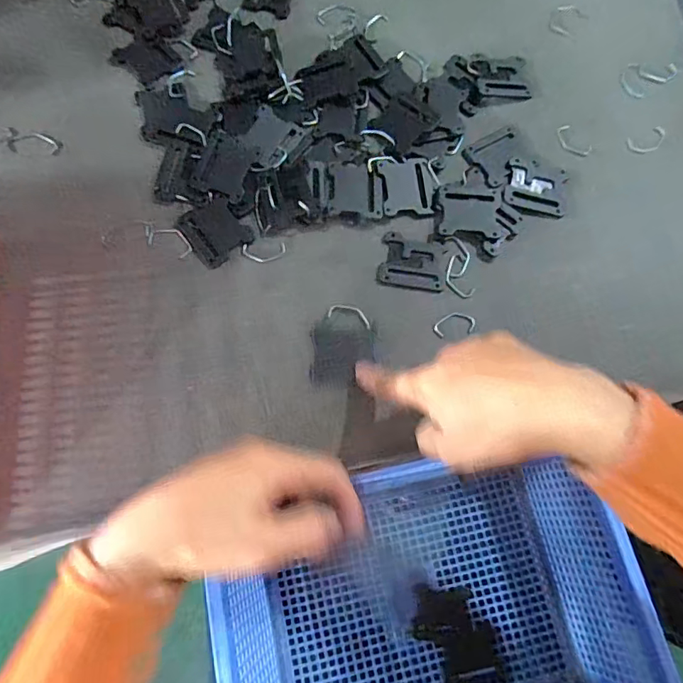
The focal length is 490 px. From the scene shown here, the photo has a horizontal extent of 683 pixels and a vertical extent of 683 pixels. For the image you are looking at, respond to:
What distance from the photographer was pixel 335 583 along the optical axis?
43.7 centimetres

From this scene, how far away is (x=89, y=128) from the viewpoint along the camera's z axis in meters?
0.421

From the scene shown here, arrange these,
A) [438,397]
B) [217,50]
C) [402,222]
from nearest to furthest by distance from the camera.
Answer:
[438,397] < [402,222] < [217,50]

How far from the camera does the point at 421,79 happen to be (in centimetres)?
43.1

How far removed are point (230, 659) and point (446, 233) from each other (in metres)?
0.345

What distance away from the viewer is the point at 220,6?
45.7 centimetres

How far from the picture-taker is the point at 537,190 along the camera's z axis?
39.9cm

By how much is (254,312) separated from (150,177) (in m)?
0.145

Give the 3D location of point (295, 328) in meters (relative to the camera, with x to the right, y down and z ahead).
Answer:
(-0.035, -0.010, 0.371)

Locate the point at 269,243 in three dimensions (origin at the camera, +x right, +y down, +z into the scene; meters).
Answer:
(-0.057, -0.078, 0.387)

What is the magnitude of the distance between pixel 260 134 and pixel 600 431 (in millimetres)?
337

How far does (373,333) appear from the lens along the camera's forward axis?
364 millimetres

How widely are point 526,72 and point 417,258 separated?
209 millimetres

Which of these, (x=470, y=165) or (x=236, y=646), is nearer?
(x=236, y=646)

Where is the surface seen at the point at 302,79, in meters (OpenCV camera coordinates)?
(-0.033, -0.226, 0.422)

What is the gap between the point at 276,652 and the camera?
1.356ft

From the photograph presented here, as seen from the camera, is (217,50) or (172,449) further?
(217,50)

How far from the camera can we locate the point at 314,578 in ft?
1.433

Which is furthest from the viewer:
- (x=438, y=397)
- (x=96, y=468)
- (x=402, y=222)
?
(x=402, y=222)

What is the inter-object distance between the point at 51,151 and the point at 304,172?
21.7cm

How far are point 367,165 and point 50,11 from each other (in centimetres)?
33.6

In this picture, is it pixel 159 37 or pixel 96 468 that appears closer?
pixel 96 468

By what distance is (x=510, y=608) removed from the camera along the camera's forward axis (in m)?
0.434
